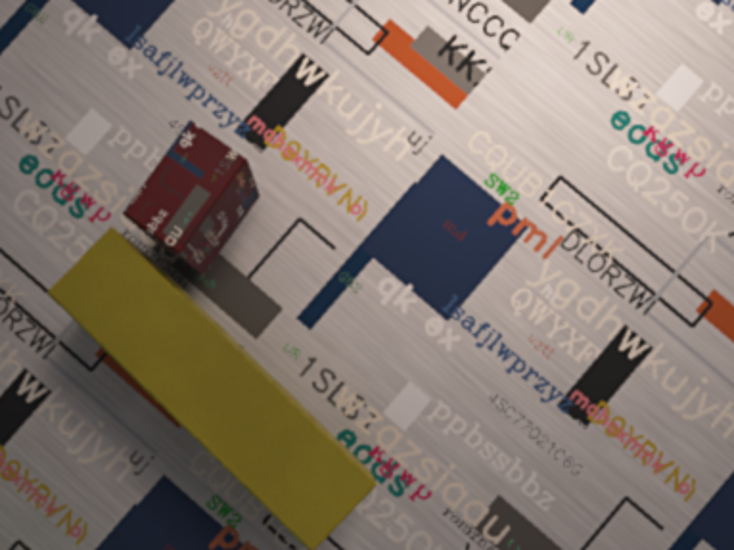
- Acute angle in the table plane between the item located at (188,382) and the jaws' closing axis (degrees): 45 degrees
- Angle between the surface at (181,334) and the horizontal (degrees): 0 degrees
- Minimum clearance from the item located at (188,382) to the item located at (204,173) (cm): 0.5 centimeters
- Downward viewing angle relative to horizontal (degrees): 83 degrees
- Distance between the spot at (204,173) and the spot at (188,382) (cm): 6.7 centimeters
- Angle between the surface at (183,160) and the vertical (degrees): 90 degrees
